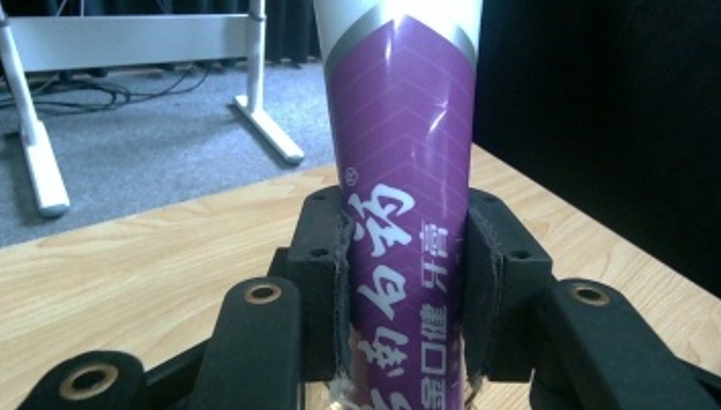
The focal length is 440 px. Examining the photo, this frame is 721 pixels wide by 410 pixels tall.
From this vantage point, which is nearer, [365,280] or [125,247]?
[365,280]

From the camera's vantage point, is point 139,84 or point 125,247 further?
point 139,84

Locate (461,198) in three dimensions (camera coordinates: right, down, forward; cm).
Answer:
(2.1, -0.1, 9.1)

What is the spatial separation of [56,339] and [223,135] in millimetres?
1455

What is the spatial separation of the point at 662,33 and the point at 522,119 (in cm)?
41.6

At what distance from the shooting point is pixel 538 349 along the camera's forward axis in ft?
0.253

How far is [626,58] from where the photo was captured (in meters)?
1.076

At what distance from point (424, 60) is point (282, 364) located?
58 mm

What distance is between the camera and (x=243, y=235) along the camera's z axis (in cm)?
36.9

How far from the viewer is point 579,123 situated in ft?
3.942

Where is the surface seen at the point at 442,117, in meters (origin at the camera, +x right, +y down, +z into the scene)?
(0.016, -0.017, 0.085)

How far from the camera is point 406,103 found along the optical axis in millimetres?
83

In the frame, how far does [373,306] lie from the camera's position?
0.089 metres

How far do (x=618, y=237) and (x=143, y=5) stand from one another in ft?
5.961

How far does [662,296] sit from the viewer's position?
399mm

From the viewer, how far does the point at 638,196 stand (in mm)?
1114

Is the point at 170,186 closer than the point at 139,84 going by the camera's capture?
Yes
